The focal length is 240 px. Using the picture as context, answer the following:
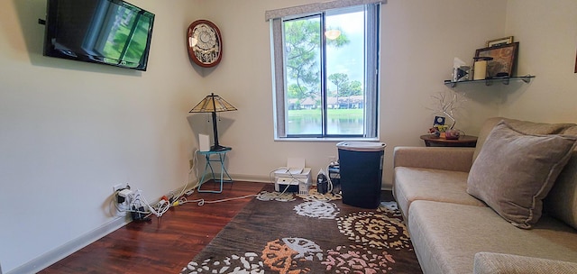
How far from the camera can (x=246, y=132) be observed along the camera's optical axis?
3178mm

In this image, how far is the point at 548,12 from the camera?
1.74m

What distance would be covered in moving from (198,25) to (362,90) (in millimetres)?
2139

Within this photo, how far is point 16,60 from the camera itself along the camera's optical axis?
1.47 metres

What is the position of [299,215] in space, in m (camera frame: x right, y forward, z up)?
(0.10, 2.20, -0.72)

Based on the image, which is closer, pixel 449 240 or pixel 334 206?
pixel 449 240

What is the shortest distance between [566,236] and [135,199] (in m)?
2.86

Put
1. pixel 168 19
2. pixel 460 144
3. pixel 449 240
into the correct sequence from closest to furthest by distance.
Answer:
pixel 449 240 < pixel 460 144 < pixel 168 19

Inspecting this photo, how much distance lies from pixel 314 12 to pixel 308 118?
4.12ft

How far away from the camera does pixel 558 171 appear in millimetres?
1073

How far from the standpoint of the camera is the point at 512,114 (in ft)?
7.13

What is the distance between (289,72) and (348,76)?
738mm

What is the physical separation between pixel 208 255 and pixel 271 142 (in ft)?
5.46

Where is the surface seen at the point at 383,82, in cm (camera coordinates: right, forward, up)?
(105, 266, 60)

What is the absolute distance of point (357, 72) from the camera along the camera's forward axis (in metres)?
2.87

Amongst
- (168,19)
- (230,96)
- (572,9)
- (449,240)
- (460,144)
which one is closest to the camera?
(449,240)

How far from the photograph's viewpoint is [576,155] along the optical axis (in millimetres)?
1086

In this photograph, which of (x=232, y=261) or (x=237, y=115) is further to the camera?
(x=237, y=115)

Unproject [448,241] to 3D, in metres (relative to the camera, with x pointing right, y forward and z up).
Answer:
(0.67, 1.01, -0.44)

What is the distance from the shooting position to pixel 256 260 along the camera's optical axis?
159 cm

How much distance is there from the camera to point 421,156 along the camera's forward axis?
81.5 inches

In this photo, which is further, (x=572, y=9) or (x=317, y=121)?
(x=317, y=121)

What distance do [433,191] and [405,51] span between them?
1645 mm
